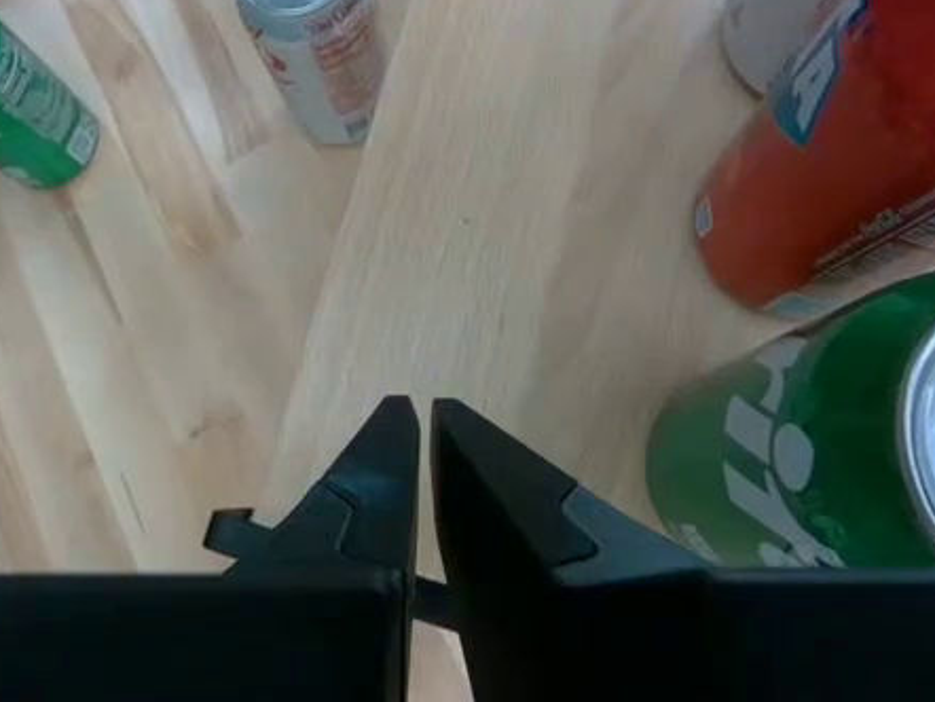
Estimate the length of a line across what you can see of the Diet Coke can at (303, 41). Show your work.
Actual size ≈ 5.7 cm
Opposite edges: (259, 49), (378, 29)
Apparent size = √((378 - 259)² + (49 - 29)²) = 121 px
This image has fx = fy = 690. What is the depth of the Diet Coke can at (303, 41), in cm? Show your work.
Depth = focal length × actual size / apparent size = 690 × 5.7 / 121 = 32.5 cm
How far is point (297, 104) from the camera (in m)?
0.37
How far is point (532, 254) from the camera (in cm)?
23.5
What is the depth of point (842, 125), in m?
0.14
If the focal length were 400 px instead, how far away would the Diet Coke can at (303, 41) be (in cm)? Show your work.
Depth = focal length × actual size / apparent size = 400 × 5.7 / 121 = 18.8 cm
